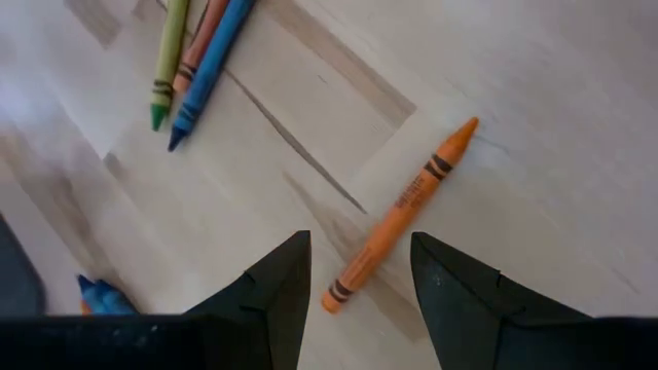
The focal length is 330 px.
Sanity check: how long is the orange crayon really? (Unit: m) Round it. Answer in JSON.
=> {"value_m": 0.09}
